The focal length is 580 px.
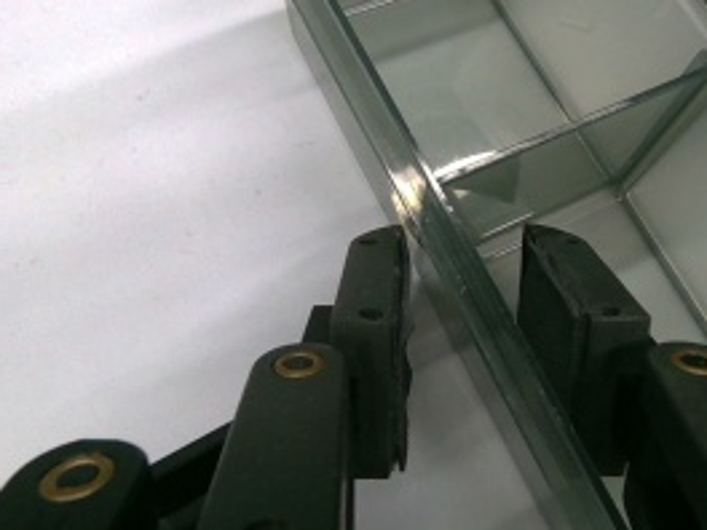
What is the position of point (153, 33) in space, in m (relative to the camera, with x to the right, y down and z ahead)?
(-0.043, -0.051, 0.134)

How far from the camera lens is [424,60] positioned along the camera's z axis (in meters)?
0.129

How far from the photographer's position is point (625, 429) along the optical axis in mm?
67

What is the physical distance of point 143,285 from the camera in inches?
4.50

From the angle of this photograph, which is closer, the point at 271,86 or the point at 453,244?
the point at 453,244

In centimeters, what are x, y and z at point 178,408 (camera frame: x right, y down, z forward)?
(-3.1, 2.5, 10.6)

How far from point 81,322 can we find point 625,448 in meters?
0.095

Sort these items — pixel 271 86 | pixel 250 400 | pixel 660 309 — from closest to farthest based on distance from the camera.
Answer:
pixel 250 400
pixel 660 309
pixel 271 86

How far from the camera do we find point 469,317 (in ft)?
0.232

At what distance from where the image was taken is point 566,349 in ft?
0.225

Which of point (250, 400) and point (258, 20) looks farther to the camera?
point (258, 20)

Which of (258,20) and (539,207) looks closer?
(539,207)

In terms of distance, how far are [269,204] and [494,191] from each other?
0.052 meters

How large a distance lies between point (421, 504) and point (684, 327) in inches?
2.39

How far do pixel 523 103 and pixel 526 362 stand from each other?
0.270 feet

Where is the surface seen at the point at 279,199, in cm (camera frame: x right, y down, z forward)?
(-1.4, -1.3, 11.9)

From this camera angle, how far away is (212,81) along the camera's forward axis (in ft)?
0.424

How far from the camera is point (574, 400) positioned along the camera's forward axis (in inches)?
2.67

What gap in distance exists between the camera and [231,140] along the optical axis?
0.408ft

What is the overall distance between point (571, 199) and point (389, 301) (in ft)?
0.184

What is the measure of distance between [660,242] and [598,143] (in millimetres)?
37

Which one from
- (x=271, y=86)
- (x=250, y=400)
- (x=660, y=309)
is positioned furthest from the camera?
(x=271, y=86)

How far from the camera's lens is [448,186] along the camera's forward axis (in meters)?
0.074
